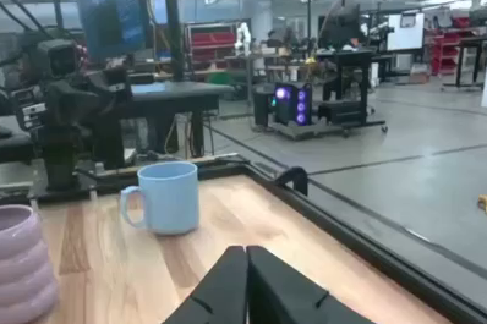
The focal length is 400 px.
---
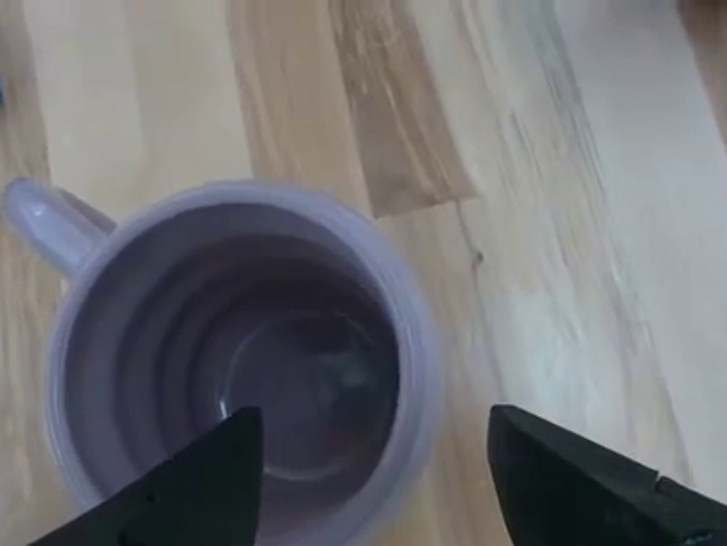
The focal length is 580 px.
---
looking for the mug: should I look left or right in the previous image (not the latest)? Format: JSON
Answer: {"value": "left"}
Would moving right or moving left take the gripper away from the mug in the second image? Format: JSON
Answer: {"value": "right"}
